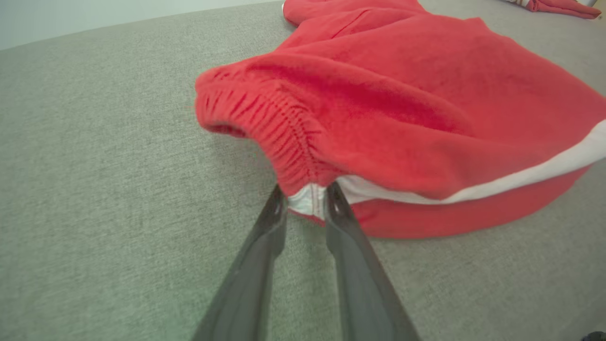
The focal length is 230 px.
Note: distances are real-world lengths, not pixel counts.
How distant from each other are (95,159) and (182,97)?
70 millimetres

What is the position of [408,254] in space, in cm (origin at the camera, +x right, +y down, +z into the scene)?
(5.5, 3.9, 12.0)

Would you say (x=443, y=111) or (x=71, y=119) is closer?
(x=443, y=111)

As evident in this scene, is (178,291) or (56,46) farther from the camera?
(56,46)

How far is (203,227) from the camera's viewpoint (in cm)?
12.0

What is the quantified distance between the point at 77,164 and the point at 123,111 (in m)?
0.048

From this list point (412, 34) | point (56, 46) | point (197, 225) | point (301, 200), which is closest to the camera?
point (301, 200)

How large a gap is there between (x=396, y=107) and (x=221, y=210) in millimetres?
109

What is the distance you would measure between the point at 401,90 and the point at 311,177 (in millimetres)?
69

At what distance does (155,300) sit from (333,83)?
132 millimetres

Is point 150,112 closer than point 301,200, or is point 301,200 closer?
point 301,200

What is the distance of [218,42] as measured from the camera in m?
0.222

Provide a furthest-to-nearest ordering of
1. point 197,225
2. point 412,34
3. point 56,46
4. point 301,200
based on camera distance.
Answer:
point 56,46, point 412,34, point 197,225, point 301,200

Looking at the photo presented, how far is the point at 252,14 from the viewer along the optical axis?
27.2 cm

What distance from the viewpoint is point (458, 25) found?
15.4 cm

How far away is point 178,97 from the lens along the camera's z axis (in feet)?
0.556

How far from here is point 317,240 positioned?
0.119 meters

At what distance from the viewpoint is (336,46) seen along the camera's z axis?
133 mm

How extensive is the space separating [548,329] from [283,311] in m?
0.134

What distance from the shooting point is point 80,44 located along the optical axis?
231 millimetres

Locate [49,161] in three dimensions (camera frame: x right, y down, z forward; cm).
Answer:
(-15.9, -1.2, 13.6)

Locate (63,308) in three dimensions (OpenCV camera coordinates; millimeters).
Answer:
(-109, 59, 97)

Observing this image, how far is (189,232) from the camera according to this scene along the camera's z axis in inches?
4.64
